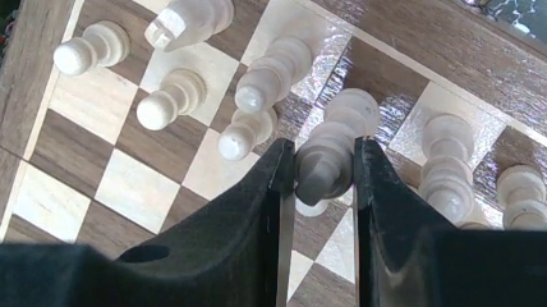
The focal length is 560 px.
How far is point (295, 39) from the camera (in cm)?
19.2
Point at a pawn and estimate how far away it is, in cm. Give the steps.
Location: (95, 50)
Opposite edges: (55, 63), (127, 35)
Size in the image = √((127 − 55)² + (63 − 35)²) = 77 px
Actual size ≈ 2.7 cm
Depth = focal length × actual size ÷ size in the image = 560 × 2.7 ÷ 77 = 19.6 cm
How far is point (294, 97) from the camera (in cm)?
20.0
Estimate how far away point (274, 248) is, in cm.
9.7
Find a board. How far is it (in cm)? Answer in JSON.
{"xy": [83, 178], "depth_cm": 22.7}
